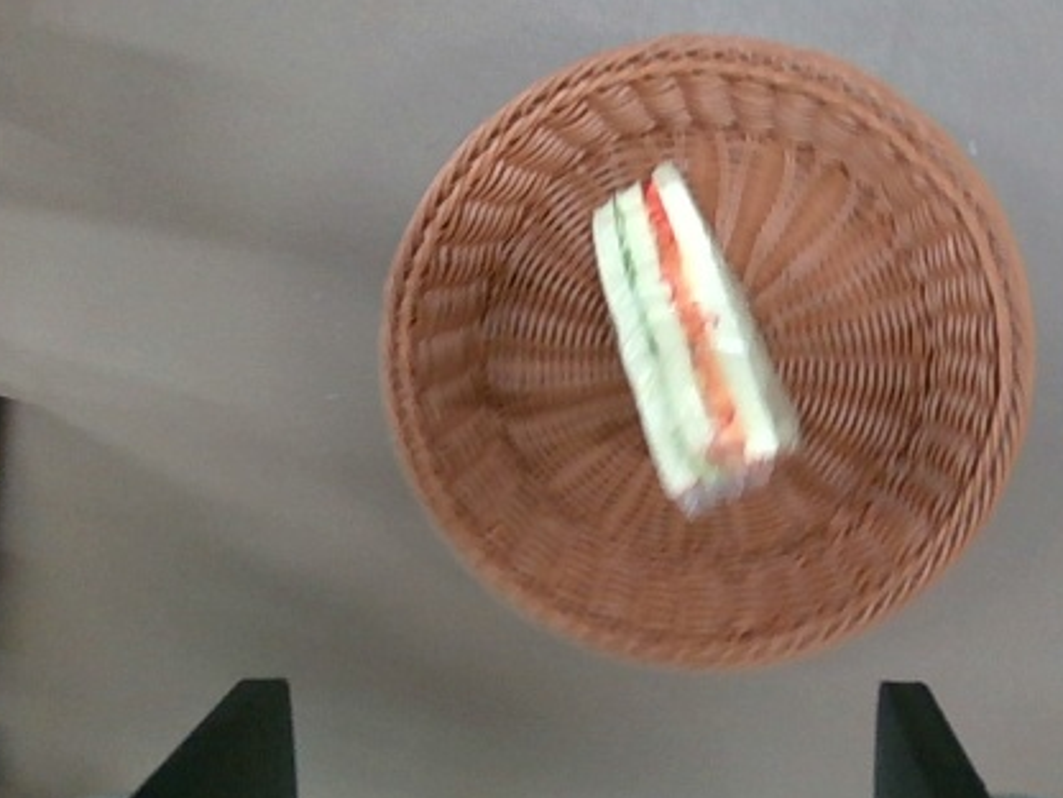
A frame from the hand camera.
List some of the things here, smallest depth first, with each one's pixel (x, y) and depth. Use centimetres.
- wrapped sandwich: [716, 418], 38.2 cm
- brown wicker basket: [882, 274], 47.2 cm

